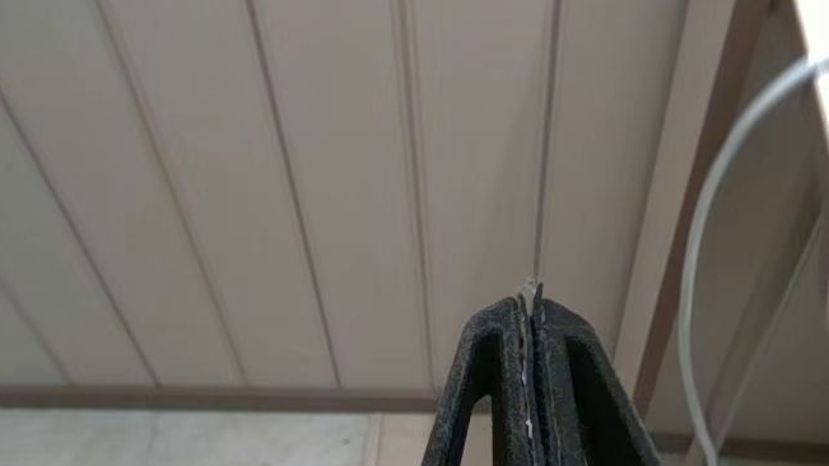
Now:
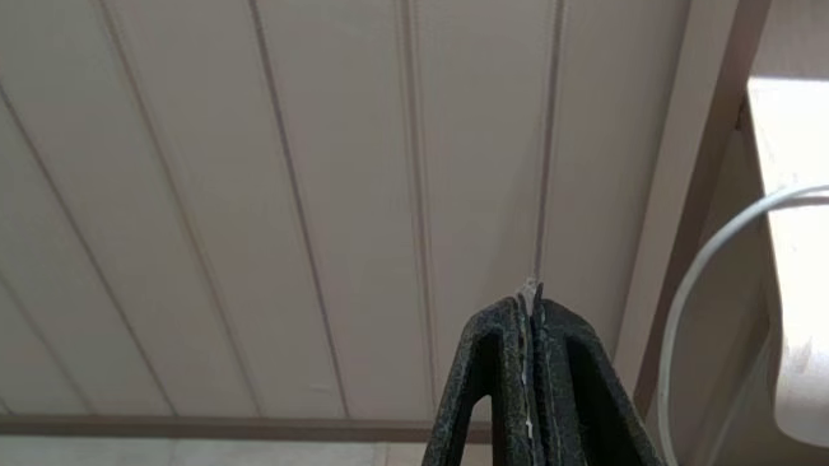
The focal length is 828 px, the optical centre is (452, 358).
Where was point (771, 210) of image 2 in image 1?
[818, 72]
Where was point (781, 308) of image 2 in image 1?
out of view
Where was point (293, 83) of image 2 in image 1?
[274, 0]
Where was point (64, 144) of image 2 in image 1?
[26, 74]
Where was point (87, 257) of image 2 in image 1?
[56, 206]
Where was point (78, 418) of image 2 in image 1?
[54, 388]
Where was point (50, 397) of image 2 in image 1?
[23, 365]
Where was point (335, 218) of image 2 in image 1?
[322, 159]
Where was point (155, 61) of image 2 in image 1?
out of view
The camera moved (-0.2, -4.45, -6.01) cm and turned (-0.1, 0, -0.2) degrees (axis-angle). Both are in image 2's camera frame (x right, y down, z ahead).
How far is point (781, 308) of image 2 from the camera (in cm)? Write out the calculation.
Match in image 1: out of view, so can't triangulate
Estimated depth ≈ 38.1 cm
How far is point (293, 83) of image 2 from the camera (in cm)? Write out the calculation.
Match in image 1: (274, 0)
Lens distortion: small
Without the rotation = (274, 0) rotated by (0.1, 0, 0.2) degrees = (275, -2)
Parallax in y = -2 - 83 = -85 px
Pixels from centre = -2 - 358 = -360 px
Depth = (focal length * move down - pixels from centre * move ahead) / parallax = (828 * (-4.45) - (-360) * (-6.01)) / (-85) = (-3684.6 - 2163.6) / (-85) = -5848.2 / (-85) = 68.8 cm
